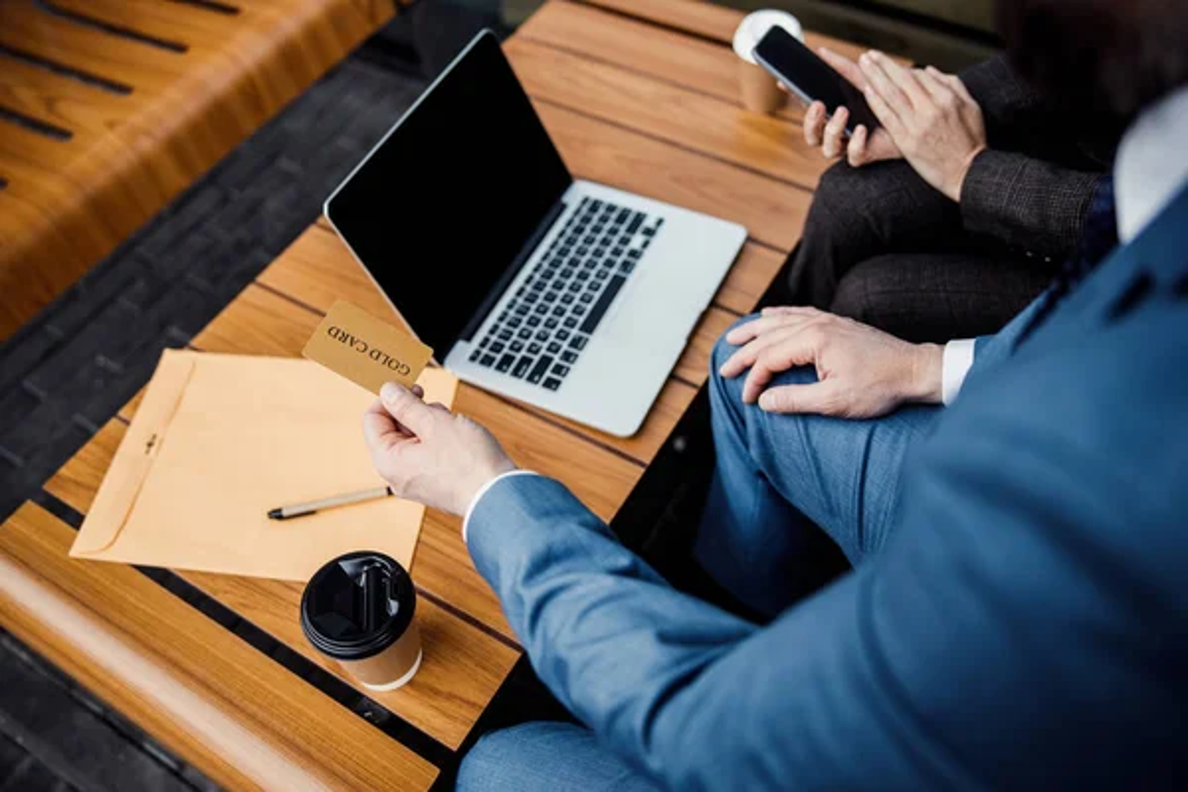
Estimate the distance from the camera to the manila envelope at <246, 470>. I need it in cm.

99.4

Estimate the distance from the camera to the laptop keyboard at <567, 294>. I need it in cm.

106.9

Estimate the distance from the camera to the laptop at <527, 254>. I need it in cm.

110.0

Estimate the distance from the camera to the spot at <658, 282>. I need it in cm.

107.6

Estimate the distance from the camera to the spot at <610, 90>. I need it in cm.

124.2

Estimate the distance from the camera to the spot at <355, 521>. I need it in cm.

96.2

